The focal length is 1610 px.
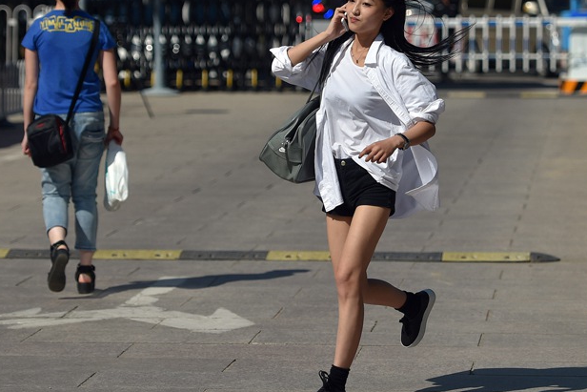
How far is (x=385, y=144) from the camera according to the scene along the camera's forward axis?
5900mm

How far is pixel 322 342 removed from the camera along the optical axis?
7.45 meters

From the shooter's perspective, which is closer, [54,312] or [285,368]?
[285,368]

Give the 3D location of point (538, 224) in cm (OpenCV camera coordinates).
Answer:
(173, 20, 1146)

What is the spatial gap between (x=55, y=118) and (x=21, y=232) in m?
2.73

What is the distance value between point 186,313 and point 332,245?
2149 mm

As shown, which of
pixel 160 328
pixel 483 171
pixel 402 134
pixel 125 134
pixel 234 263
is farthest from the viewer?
pixel 125 134

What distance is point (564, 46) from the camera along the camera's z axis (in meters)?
28.9

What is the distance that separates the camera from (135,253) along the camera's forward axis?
10.2m

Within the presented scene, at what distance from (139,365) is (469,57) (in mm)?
23841

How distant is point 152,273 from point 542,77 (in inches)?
872

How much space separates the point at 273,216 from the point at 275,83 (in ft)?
47.1

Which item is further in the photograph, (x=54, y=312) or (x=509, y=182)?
(x=509, y=182)

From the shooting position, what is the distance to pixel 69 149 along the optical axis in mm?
8551

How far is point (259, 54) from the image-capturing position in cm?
2603

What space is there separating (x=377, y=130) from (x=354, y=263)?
52 cm

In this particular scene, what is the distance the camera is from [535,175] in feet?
47.7

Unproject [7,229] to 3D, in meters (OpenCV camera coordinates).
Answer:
(-2.00, 0.23, 11.26)

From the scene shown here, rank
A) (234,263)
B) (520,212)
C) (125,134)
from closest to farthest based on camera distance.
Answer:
1. (234,263)
2. (520,212)
3. (125,134)

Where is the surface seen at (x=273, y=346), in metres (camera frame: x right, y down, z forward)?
(-0.09, 0.68, 7.35)

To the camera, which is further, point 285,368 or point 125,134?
point 125,134

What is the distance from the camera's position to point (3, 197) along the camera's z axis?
42.8ft

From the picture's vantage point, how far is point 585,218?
1173 centimetres
